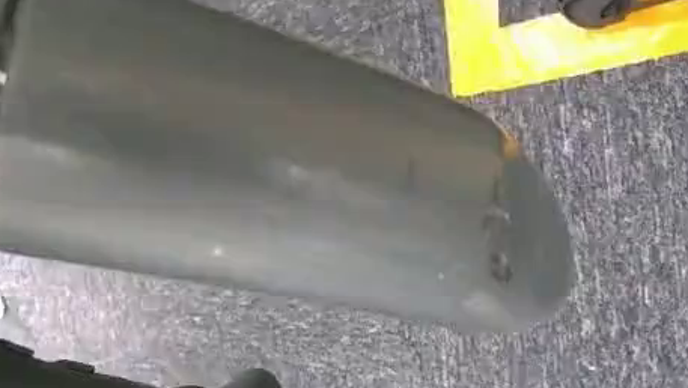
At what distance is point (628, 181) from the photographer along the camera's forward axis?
600 millimetres

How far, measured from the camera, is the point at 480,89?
2.296 ft

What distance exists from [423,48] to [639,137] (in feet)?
0.849

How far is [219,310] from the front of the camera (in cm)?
98.6

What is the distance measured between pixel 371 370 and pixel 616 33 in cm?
46.8

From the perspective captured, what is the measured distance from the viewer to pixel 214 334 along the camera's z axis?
996 mm

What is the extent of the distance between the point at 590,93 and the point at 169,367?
0.798 meters

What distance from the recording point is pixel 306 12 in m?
0.860

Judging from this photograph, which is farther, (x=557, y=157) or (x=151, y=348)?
(x=151, y=348)

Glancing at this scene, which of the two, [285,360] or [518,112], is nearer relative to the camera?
[518,112]

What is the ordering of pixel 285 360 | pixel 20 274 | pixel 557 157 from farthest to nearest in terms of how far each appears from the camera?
pixel 20 274 > pixel 285 360 > pixel 557 157

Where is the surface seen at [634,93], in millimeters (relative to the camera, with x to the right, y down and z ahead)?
(263, -90, 596)

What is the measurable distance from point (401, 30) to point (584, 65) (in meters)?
0.223

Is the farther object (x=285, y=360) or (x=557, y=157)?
(x=285, y=360)

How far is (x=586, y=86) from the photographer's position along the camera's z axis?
625 mm

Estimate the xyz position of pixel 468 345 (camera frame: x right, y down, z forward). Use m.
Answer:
(0.138, 0.168, 0.709)

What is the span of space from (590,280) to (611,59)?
20.8cm

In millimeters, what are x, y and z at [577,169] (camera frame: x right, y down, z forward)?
(225, -23, 631)

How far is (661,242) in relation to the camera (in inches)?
22.87

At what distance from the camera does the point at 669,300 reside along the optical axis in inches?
22.71

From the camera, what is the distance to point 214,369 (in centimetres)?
99.9

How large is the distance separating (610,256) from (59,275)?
108.9 cm

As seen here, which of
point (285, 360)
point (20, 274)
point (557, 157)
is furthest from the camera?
point (20, 274)
